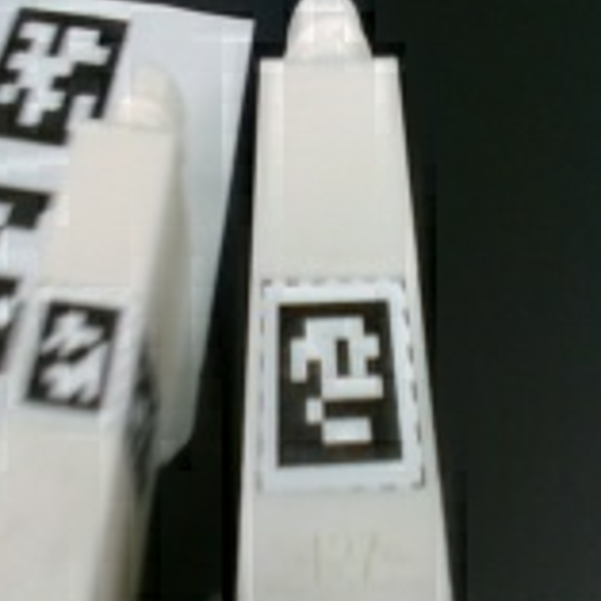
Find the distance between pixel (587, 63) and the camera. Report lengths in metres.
0.251m
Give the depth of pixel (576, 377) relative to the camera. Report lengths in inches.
7.4in
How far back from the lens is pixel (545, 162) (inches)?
8.9in
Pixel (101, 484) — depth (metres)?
0.137m
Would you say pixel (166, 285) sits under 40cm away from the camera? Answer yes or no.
Yes
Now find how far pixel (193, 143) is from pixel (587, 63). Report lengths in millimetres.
162mm
